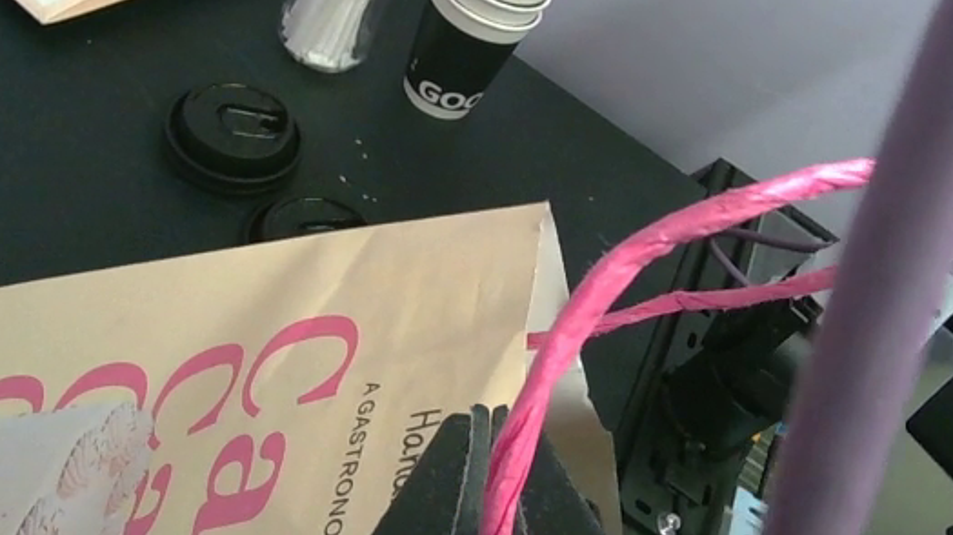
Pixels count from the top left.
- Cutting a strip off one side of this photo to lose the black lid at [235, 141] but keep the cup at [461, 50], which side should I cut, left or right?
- Left
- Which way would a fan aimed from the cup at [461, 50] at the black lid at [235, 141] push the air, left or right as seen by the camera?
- Left
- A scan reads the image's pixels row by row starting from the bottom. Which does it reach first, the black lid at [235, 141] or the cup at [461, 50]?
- The black lid
